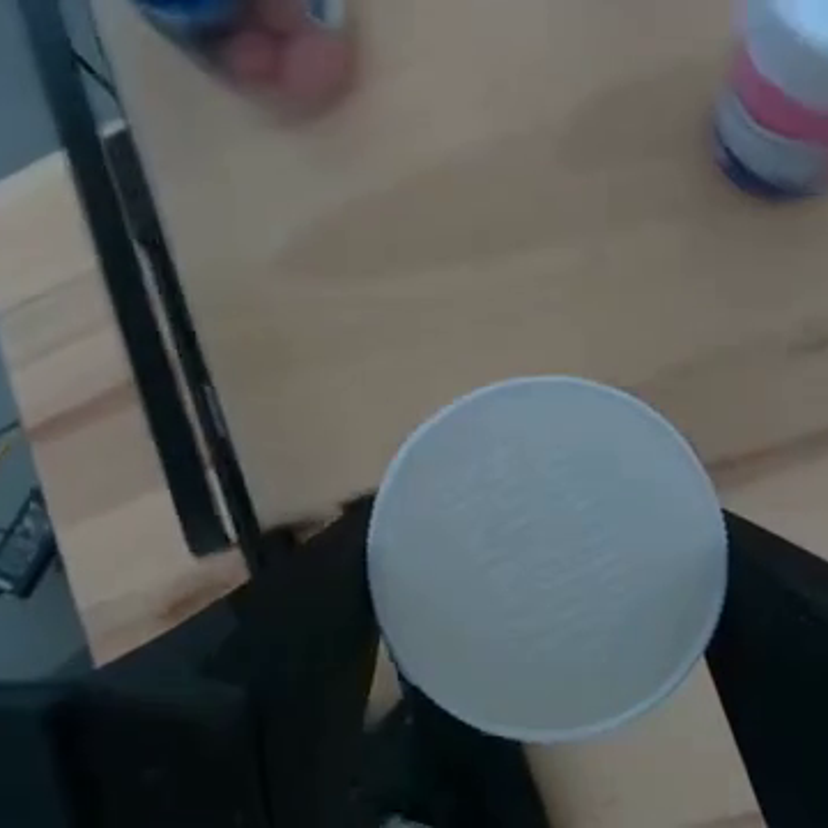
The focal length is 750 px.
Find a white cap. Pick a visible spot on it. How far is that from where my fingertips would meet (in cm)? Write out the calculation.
Where the fingertips would meet: at (545, 551), depth ≈ 11.0 cm
White cap: at (546, 560), depth ≈ 8.7 cm
Forward = object depth − fingertip depth = 8.7 − 11.0 = -2.3 cm
Right of the fingertips ≈ -0.2 cm
Down from the fingertips ≈ -0.3 cm
Total distance = √(forward² + right² + down²) = √((-2.3)² + (-0.2)² + (-0.3)²) = 2.3 cm
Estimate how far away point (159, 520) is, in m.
0.391
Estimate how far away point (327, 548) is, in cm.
9.0
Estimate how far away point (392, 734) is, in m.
0.335
